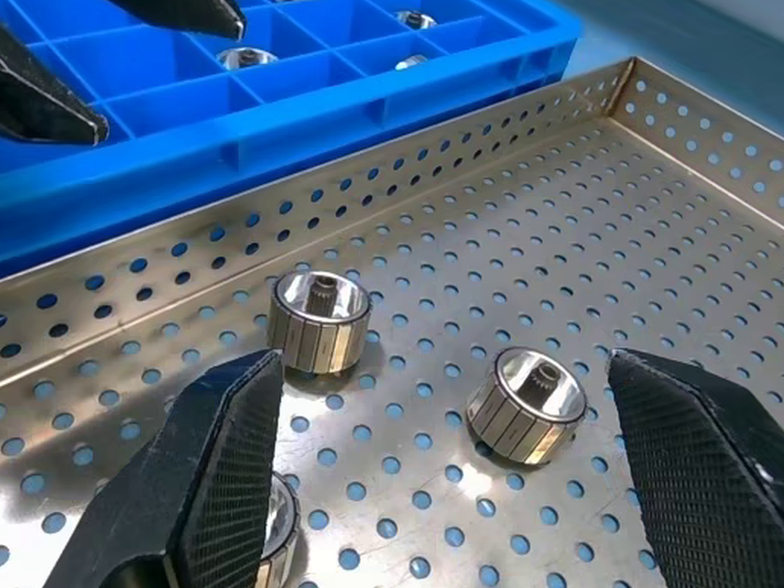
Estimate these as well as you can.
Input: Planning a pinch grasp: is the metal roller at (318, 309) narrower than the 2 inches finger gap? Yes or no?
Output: Yes.
